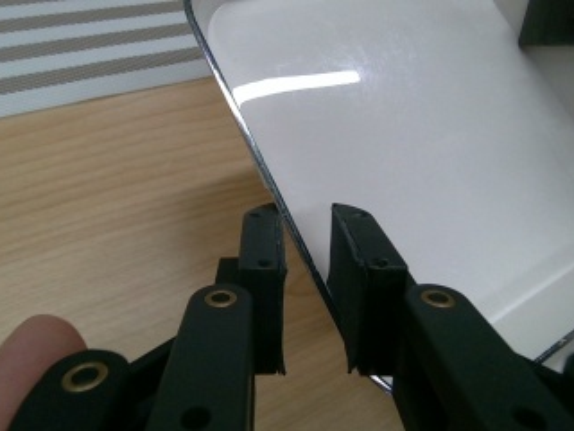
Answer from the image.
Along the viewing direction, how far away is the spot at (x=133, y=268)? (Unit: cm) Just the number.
16.0

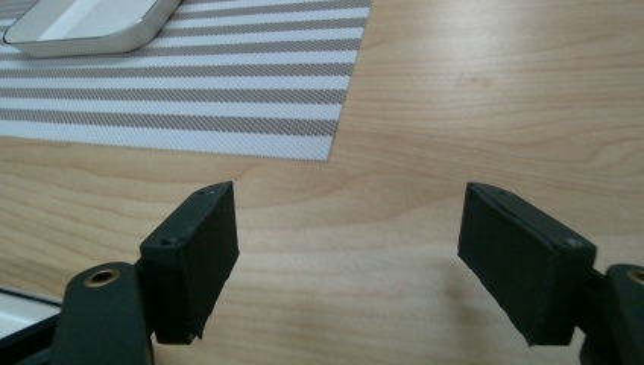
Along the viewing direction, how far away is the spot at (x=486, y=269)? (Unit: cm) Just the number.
8.6

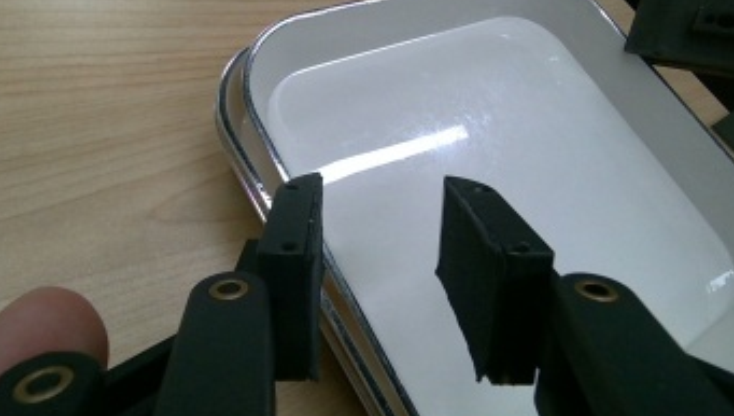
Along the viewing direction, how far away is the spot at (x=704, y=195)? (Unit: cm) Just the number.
19.0

